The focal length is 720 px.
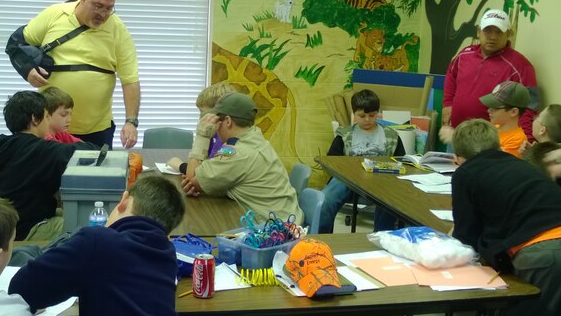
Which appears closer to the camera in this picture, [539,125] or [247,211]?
[247,211]

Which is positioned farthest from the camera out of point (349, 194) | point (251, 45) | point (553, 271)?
point (251, 45)

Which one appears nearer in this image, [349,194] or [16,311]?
[16,311]

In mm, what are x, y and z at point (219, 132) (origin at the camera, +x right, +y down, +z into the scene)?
(-317, -132, 3715)

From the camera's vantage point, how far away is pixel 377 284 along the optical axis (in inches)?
107

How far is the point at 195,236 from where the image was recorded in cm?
295

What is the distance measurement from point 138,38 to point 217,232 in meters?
3.39

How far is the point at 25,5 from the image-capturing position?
18.9ft

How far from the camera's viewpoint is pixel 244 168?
11.8ft

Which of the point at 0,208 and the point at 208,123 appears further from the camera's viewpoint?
the point at 208,123

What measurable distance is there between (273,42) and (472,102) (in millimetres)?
1893

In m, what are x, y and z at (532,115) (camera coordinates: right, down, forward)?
(1.65, -0.29, 5.00)

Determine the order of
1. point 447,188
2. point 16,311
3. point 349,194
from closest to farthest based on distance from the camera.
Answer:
point 16,311, point 447,188, point 349,194

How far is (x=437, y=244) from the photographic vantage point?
9.61ft

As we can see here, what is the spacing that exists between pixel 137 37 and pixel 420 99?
2.44 meters

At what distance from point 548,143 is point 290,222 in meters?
1.55

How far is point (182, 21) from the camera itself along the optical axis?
6223 millimetres

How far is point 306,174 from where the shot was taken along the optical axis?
414cm

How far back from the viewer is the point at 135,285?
2006 mm

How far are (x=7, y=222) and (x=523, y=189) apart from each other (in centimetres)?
192

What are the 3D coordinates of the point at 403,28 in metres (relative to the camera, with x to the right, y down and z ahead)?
(1.11, -1.19, 6.72)

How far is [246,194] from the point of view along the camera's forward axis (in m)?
3.65

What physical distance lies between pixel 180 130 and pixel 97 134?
0.99 m
